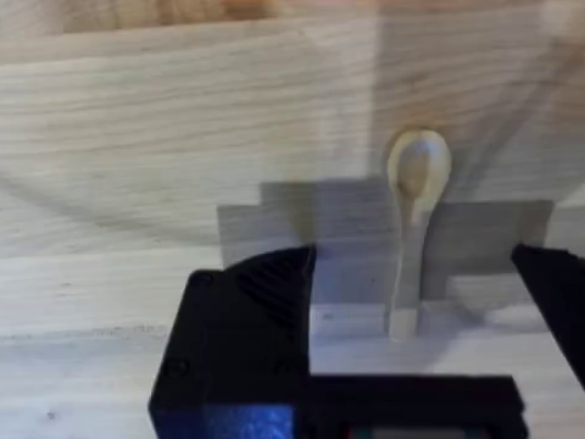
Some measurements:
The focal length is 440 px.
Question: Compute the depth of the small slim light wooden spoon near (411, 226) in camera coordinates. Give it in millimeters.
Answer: 197 mm.

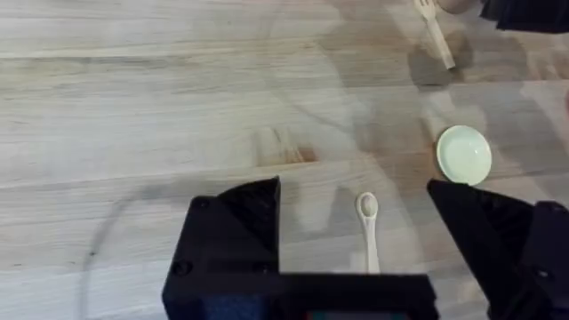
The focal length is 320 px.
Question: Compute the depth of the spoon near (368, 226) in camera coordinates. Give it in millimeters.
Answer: 391 mm.

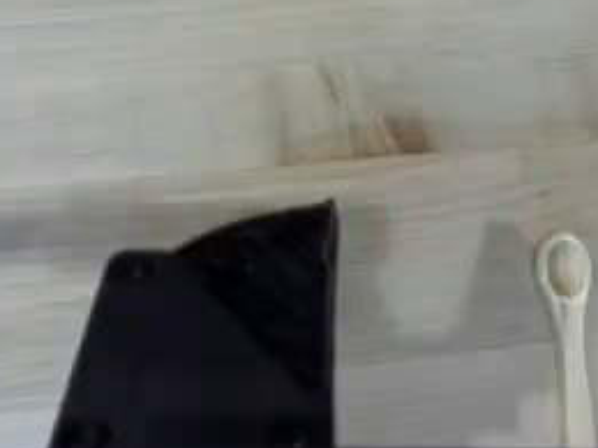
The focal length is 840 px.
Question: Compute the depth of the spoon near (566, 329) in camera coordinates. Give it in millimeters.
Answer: 389 mm.

